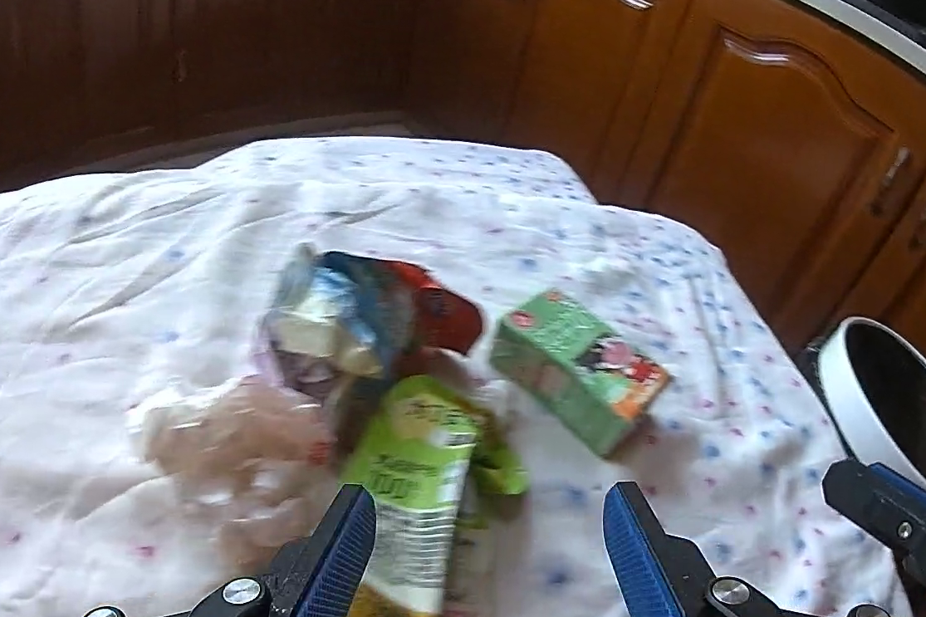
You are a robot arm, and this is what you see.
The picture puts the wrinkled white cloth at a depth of 218mm.
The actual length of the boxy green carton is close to 84mm.
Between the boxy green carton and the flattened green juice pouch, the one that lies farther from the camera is the boxy green carton.
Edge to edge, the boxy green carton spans 56mm.
